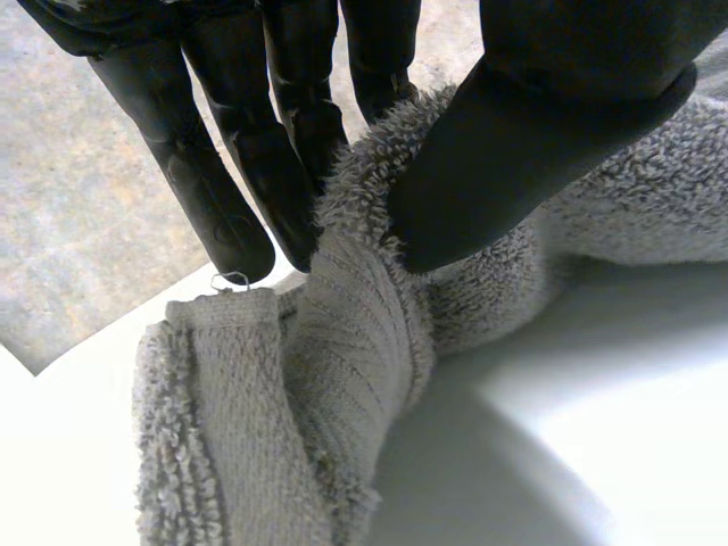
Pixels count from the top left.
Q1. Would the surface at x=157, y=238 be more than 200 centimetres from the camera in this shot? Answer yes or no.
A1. No

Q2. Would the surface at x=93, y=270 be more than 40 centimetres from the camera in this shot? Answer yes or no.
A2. Yes

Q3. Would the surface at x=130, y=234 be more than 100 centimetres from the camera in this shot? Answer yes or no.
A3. No

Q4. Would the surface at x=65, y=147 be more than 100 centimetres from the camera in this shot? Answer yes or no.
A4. No

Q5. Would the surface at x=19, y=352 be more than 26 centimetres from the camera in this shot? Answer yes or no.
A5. Yes

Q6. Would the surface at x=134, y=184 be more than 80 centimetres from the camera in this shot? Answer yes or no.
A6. No

